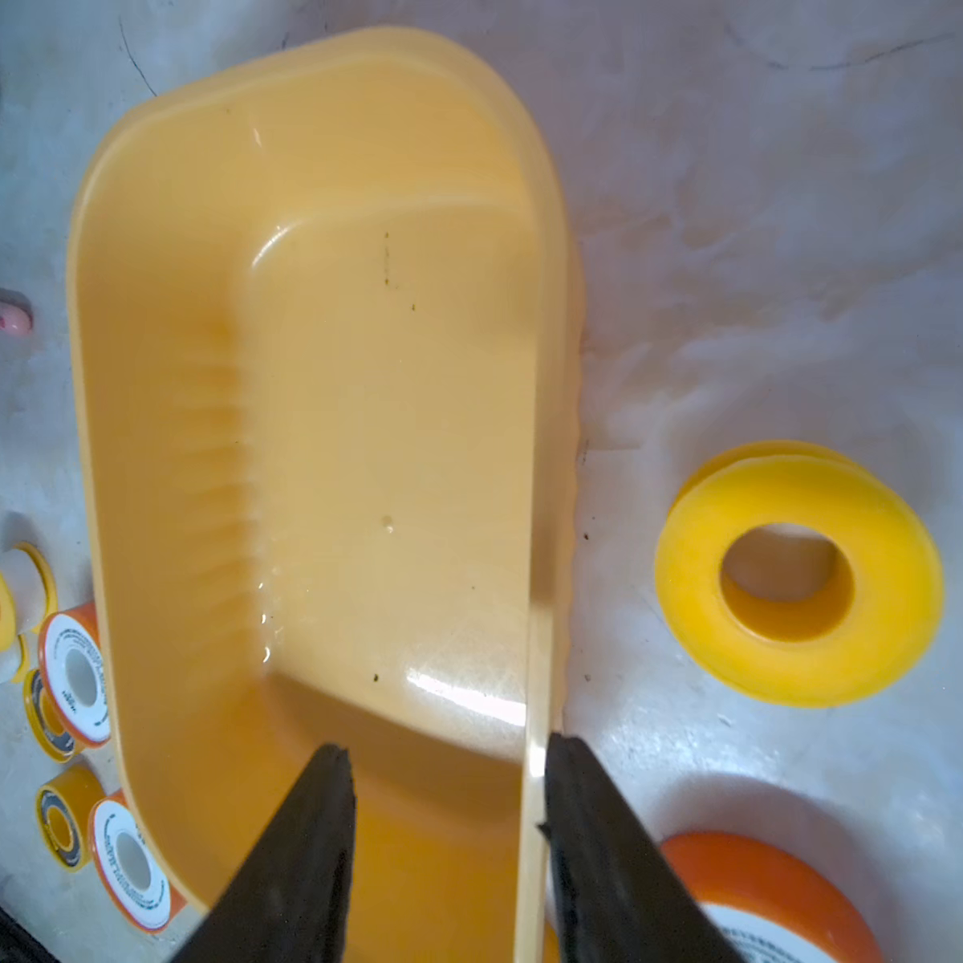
Horizontal move in the image needed to bring the plain yellow spool seen at (890, 583) to the empty storage box seen at (164, 435): left.
For the empty storage box seen at (164, 435) versus the plain yellow spool seen at (890, 583) in the camera frame, the vertical direction is up.
the depth move for the empty storage box seen at (164, 435) to reach the plain yellow spool seen at (890, 583), relative to the camera, is closer
